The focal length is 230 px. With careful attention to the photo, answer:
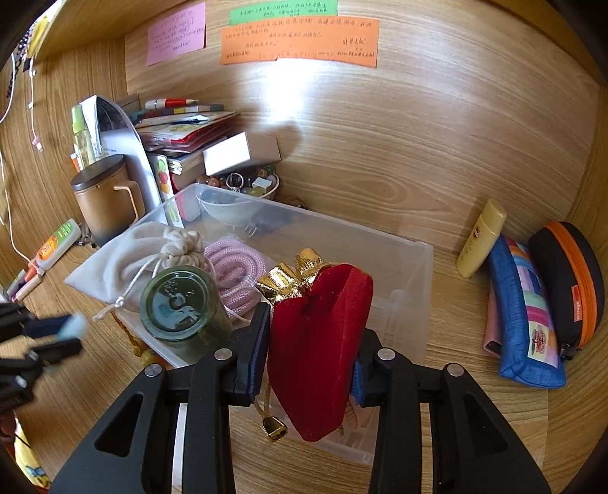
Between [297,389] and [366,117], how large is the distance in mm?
271

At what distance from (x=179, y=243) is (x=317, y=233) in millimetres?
119

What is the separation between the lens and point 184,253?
0.476ft

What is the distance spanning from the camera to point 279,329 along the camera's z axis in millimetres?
101

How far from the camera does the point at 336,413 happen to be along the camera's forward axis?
0.076 meters

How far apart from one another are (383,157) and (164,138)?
0.258 meters

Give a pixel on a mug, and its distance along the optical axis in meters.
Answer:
(102, 201), 0.215 meters

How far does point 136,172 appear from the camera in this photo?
9.79 inches

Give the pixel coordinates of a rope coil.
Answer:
(235, 262)

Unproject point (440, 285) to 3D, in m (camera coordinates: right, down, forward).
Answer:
(0.166, 0.039, 0.241)

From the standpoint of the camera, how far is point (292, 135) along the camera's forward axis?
0.920 feet

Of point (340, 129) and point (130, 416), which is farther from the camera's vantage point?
point (340, 129)

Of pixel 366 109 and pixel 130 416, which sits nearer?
pixel 130 416

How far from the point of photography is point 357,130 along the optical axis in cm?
24.6

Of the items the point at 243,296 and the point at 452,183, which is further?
the point at 452,183

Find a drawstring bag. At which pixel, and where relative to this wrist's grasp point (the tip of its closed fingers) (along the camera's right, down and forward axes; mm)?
[125,258], offset (-112, -33, -10)

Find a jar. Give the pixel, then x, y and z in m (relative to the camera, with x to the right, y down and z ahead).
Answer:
(178,304), at (-0.055, 0.023, 0.095)

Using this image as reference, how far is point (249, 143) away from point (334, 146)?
0.105 m

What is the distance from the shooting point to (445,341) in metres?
0.189

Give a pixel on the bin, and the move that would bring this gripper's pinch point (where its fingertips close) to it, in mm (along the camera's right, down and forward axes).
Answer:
(399,266), offset (86, -25, 65)

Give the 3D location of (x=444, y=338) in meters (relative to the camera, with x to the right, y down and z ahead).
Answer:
(0.144, 0.085, 0.192)

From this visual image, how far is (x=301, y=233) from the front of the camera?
22.1 cm

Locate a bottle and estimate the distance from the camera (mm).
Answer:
(480, 239), 214 mm
